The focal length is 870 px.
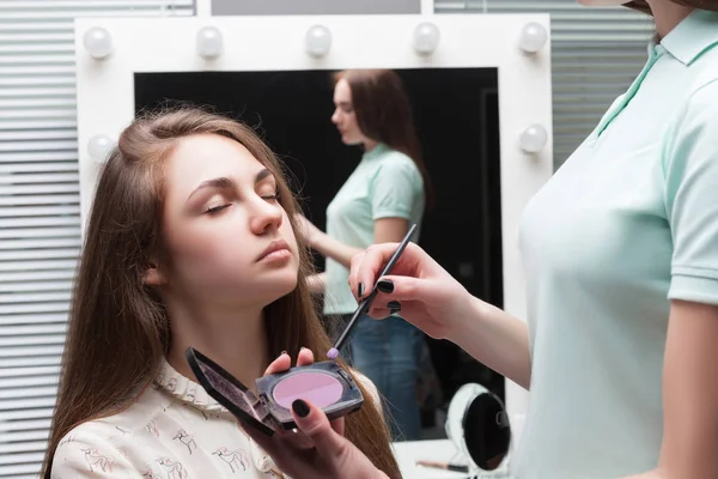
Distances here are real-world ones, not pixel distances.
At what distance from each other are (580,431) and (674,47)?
35 cm

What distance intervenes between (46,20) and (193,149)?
51.9 inches

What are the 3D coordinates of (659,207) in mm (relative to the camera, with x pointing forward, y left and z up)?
(688, -238, 25)

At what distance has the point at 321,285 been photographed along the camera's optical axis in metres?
1.97

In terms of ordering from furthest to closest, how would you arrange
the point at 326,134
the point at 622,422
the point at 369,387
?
the point at 326,134
the point at 369,387
the point at 622,422

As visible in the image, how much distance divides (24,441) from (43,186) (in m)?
0.65

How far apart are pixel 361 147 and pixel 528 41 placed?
0.52 metres

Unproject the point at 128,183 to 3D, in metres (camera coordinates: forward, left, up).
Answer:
(1.15, 0.31, 0.07)

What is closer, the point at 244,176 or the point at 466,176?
the point at 244,176

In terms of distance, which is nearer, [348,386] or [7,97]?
[348,386]

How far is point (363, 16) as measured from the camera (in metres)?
2.14

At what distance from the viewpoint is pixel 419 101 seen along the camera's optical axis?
2145mm

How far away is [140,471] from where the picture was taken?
103cm

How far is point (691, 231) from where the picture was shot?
63cm

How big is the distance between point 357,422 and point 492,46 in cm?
129

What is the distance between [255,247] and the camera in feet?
3.62

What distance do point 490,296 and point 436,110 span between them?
1.60ft

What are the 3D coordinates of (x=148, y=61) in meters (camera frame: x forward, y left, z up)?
(2.08, 0.50, 0.43)

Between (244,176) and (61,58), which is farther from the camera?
(61,58)

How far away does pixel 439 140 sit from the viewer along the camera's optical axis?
2156 mm

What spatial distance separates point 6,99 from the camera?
7.25 feet

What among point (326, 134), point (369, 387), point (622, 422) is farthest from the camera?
point (326, 134)

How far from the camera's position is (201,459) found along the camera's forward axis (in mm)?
1072
